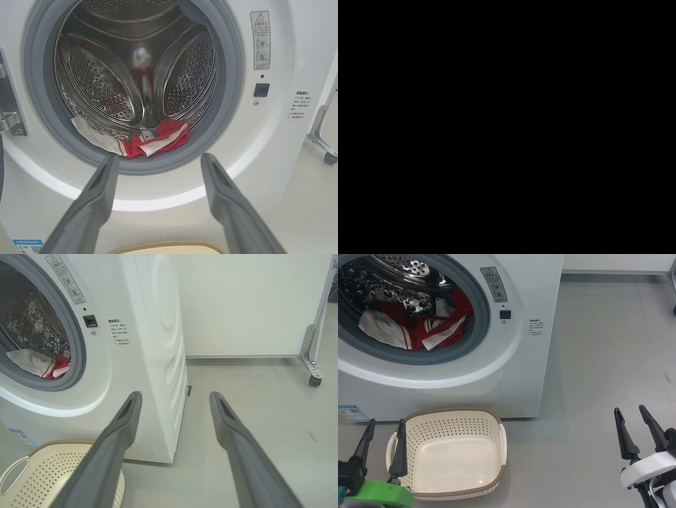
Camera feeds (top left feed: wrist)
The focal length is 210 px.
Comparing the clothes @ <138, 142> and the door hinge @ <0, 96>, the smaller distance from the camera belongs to the door hinge.
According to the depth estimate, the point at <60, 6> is 25.0 centimetres from the camera.
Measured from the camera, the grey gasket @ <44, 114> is 31.0 centimetres away.
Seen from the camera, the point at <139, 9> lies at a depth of 48.1 centimetres.
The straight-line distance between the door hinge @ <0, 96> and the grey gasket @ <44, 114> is 6.3 centimetres.
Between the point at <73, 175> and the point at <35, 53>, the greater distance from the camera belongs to the point at <73, 175>.
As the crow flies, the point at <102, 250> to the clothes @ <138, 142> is 24.4 centimetres.
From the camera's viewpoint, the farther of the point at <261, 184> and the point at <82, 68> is the point at <82, 68>.
